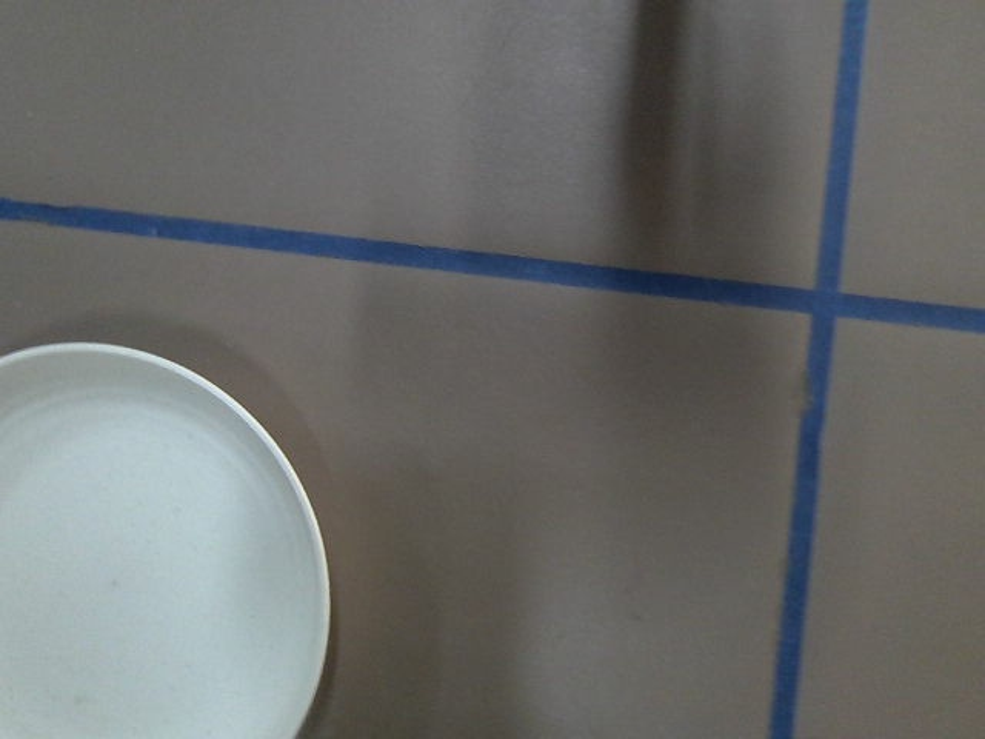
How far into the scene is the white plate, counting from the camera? 30.3 centimetres
